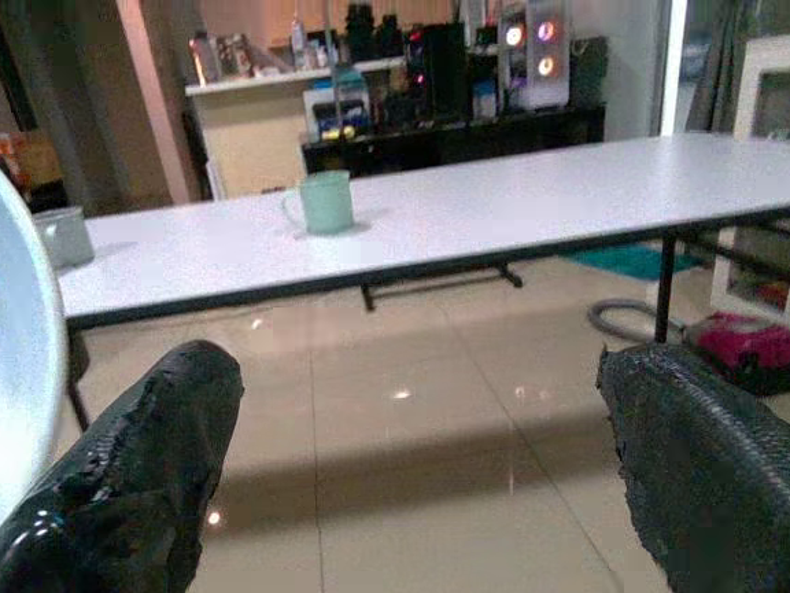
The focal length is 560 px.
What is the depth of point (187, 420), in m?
0.08
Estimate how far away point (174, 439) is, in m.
0.07
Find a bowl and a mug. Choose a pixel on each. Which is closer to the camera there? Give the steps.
Bowl: pixel (3, 305), depth ≈ 15.8 cm
Mug: pixel (325, 198), depth ≈ 81.1 cm
Depths: 15.8 < 81.1
Closer: bowl
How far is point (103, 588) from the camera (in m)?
0.06
